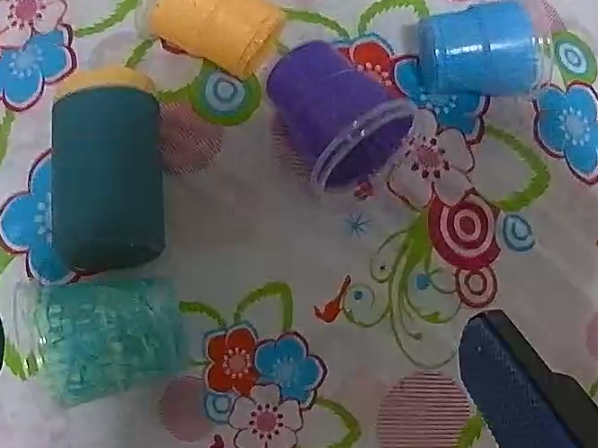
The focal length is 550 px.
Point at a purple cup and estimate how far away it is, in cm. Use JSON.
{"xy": [340, 116], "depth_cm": 28.5}
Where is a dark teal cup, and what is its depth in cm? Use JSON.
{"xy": [108, 173], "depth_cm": 29.6}
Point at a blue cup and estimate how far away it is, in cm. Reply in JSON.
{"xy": [484, 47], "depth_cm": 32.1}
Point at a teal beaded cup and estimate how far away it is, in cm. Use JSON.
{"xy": [102, 336], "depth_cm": 25.0}
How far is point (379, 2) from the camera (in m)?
0.406
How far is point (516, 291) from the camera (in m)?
0.307
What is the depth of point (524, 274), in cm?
31.1
